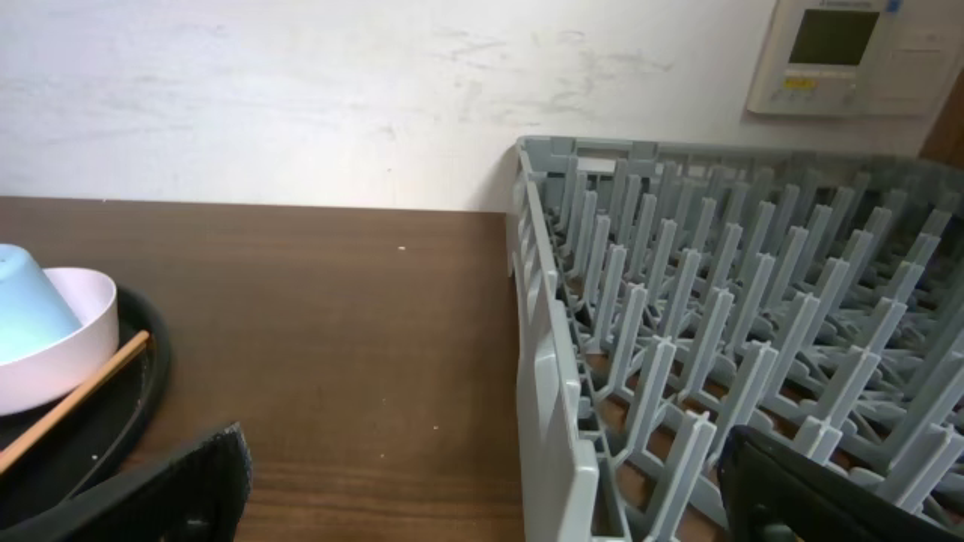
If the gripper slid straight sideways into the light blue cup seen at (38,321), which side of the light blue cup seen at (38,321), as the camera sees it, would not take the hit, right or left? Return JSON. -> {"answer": "left"}
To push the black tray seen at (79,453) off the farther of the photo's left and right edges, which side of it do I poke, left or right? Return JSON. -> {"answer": "left"}
